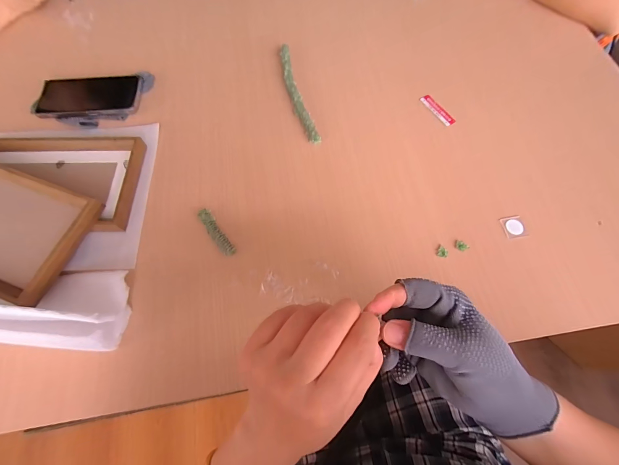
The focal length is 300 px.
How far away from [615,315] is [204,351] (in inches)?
19.63

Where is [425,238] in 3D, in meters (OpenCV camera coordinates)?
(0.159, 0.008, 0.408)

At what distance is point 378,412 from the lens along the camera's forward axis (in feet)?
1.681

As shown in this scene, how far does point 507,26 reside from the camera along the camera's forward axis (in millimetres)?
567

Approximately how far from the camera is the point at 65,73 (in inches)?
20.32

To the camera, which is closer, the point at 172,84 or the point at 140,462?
the point at 172,84

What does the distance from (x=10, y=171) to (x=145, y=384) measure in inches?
13.70

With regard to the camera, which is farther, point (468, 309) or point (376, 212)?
point (376, 212)

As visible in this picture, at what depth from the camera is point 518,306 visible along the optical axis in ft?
1.221

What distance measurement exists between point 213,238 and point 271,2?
0.526m

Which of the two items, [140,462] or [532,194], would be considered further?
[140,462]

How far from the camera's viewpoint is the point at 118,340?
0.354 m

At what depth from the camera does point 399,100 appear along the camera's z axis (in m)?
0.503

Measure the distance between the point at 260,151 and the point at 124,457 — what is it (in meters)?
1.019

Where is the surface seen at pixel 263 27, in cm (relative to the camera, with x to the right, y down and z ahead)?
(-8.9, -40.0, 57.8)

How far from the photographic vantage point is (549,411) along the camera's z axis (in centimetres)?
21.5

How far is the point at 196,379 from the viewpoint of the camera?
34.5 centimetres

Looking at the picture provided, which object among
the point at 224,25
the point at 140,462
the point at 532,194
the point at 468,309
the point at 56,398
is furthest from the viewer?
the point at 140,462

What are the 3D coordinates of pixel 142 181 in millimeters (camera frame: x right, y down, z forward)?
(-248, -76, 440)

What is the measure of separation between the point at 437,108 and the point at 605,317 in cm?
36.5

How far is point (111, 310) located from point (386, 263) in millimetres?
341

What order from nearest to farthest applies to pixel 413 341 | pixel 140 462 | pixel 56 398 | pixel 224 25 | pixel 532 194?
pixel 413 341
pixel 56 398
pixel 532 194
pixel 224 25
pixel 140 462

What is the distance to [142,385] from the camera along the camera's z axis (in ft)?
1.130
